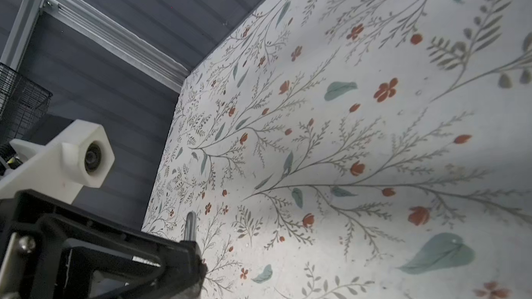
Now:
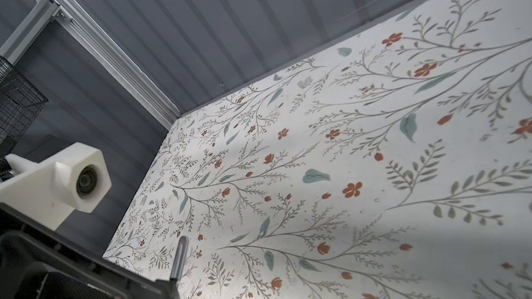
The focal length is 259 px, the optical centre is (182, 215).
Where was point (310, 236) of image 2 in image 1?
[340, 159]
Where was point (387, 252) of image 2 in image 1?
[437, 152]
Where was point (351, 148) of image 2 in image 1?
[380, 40]
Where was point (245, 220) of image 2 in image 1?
[267, 162]
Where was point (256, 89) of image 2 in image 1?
[261, 14]
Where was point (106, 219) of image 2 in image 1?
[136, 199]
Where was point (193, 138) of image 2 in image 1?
[204, 93]
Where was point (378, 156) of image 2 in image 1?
[415, 39]
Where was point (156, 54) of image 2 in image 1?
[148, 13]
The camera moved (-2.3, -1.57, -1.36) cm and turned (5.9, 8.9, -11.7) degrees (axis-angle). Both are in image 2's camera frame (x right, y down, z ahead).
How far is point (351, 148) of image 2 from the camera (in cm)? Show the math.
Match in image 1: (380, 40)
Lens distortion: small, but non-square pixels can throw off triangulation
Depth by eye ≈ 26.8 cm
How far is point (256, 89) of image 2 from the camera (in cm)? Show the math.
Match in image 1: (261, 14)
Lens distortion: small, but non-square pixels can throw off triangulation
Depth by eye ≈ 47.2 cm
